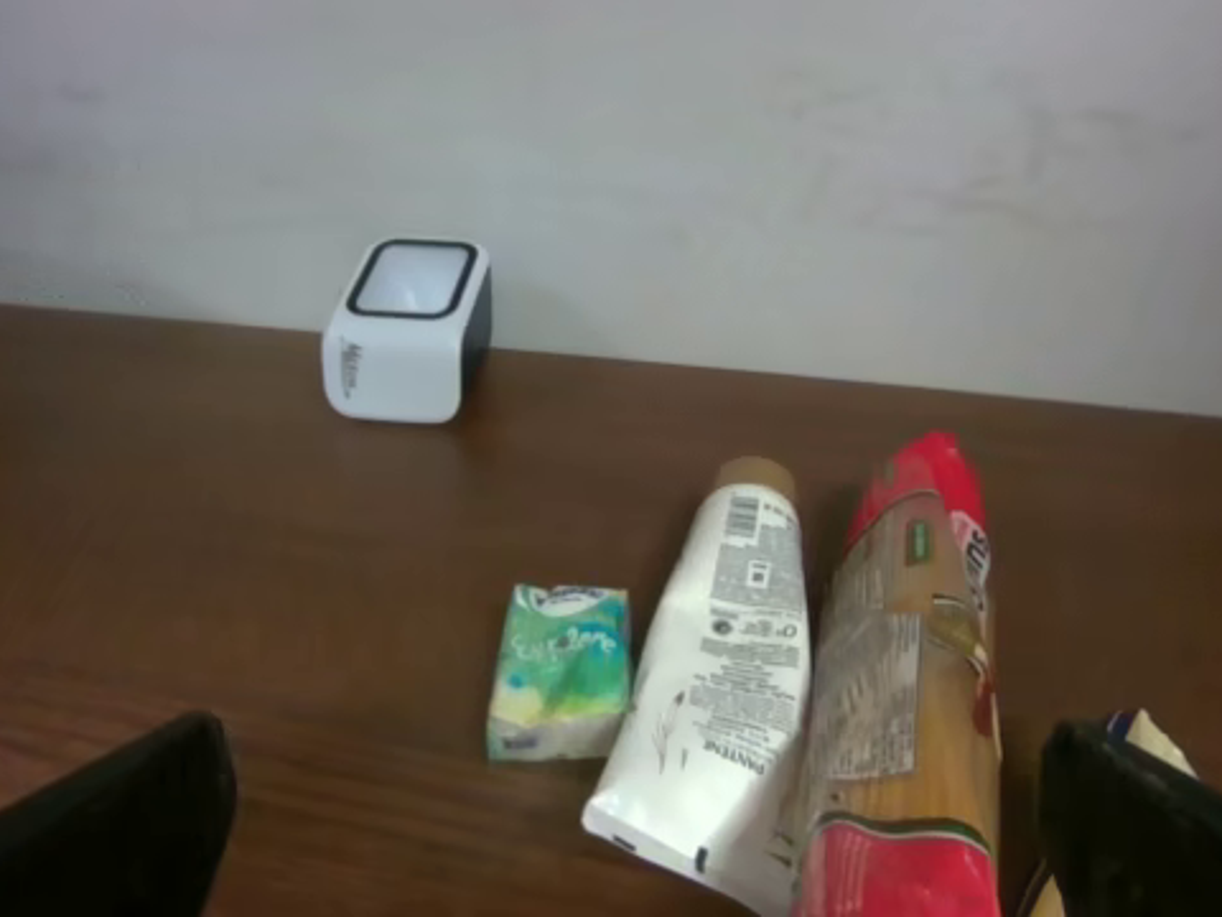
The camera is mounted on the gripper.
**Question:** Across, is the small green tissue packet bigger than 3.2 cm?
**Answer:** yes

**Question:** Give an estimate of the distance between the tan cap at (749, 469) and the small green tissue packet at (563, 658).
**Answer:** 13.8 cm

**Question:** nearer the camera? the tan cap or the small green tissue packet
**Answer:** the small green tissue packet

